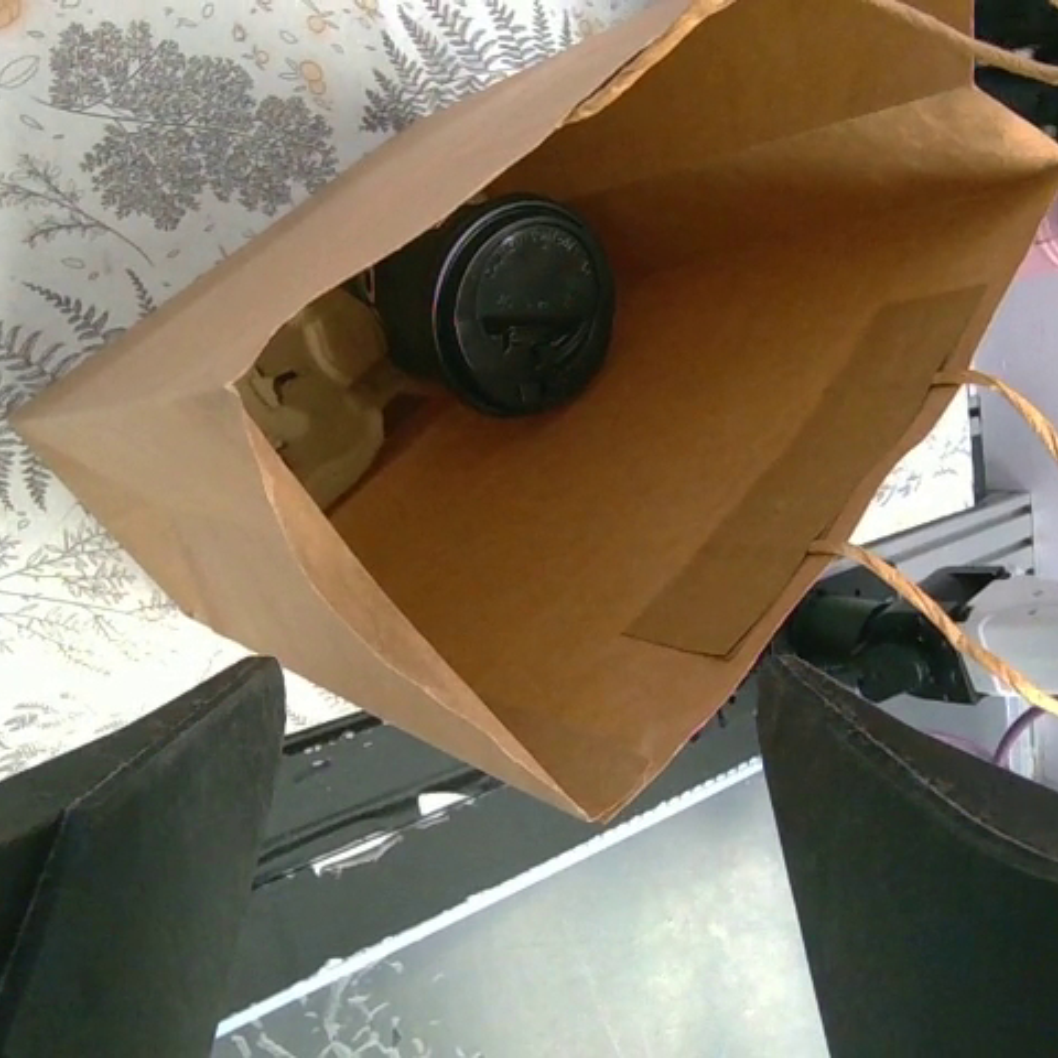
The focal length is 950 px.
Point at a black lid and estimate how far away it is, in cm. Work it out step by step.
Location: (523, 285)
Endpoints: (523, 197), (523, 413)
Apparent size = 413 - 197 = 216 px
True size ~ 8.5 cm
Depth = focal length * true size / apparent size = 950 * 8.5 / 216 = 37.4 cm
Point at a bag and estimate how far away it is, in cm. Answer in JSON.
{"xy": [536, 596], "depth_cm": 30.4}
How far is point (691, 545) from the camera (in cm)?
27.6
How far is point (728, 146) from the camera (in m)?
0.336
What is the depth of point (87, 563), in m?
0.425
